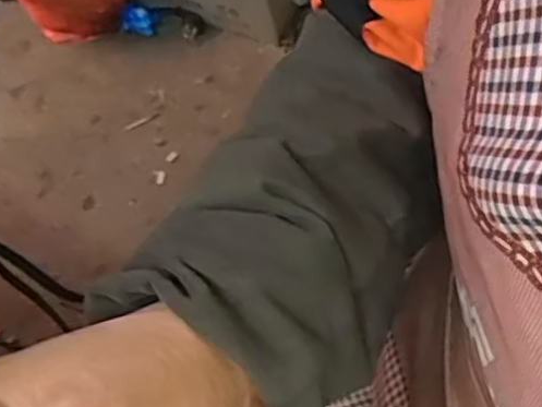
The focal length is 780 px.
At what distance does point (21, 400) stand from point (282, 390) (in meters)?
0.078

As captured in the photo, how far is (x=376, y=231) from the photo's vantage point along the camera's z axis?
0.319 meters

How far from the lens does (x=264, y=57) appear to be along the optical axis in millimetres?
1575

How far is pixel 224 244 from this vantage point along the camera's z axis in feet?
0.914

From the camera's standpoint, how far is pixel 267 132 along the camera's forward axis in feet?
1.076

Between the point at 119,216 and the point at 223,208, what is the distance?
46.37 inches

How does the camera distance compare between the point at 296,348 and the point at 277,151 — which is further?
the point at 277,151

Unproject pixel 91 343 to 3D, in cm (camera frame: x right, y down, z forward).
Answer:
(-5.5, 4.3, 24.9)

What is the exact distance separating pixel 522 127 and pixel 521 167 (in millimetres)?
17

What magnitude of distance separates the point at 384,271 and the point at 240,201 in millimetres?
65

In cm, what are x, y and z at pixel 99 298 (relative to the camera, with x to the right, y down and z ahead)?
(-6.0, 3.4, 28.6)

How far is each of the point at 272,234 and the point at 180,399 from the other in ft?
0.243

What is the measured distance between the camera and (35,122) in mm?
1553

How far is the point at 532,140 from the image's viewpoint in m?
0.192

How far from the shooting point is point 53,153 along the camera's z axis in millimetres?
1520

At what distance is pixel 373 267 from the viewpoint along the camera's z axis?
0.310 metres

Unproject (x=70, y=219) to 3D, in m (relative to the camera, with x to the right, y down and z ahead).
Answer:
(-0.356, 0.030, 1.456)

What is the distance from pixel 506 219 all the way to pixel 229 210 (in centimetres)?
12.5

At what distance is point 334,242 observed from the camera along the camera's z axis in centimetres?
29.2
